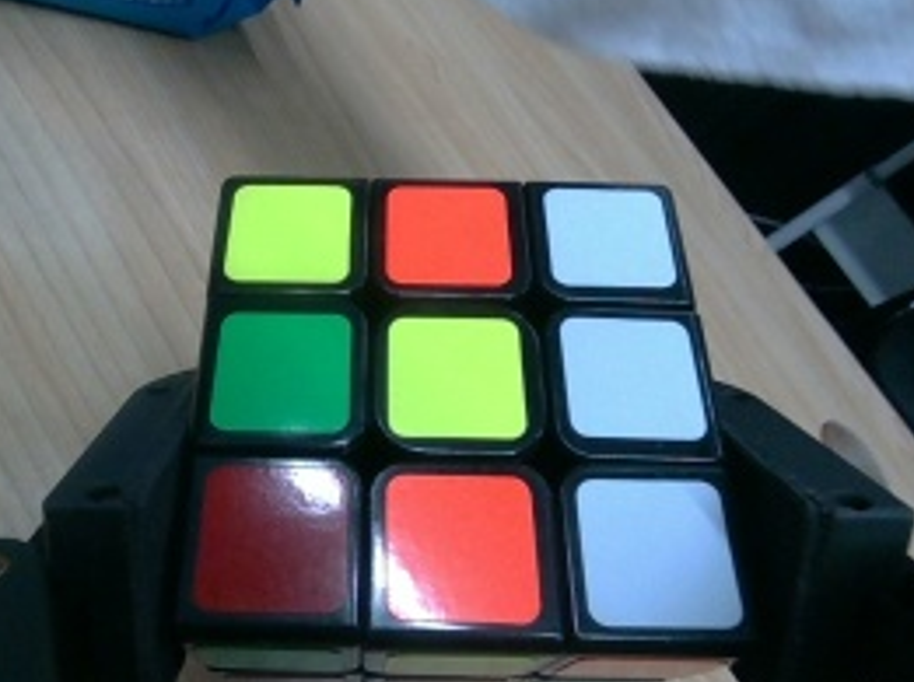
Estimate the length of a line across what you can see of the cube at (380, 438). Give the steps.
Physical span ≈ 4.9 cm
Endpoints: (194, 438), (719, 438)
Span in the image = 719 - 194 = 525 px
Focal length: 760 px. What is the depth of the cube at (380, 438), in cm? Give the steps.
Depth = focal length · physical span / span in the image = 760 · 4.9 / 525 = 7.1 cm
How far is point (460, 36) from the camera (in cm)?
33.6
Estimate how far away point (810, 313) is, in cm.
40.3
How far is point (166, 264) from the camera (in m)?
0.189
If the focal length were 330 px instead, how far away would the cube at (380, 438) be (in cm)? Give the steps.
Depth = focal length · physical span / span in the image = 330 · 4.9 / 525 = 3.1 cm
